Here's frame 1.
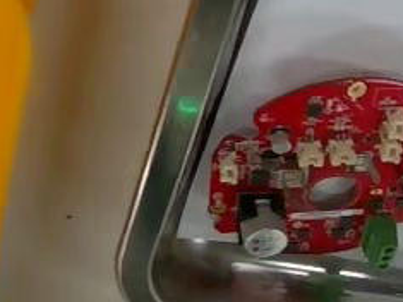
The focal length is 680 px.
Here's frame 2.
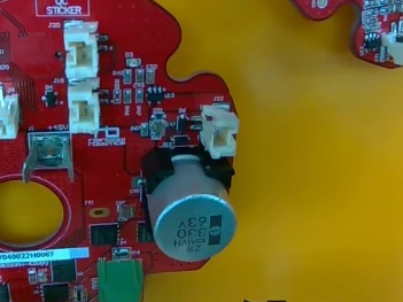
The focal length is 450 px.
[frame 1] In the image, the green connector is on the right.
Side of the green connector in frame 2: left.
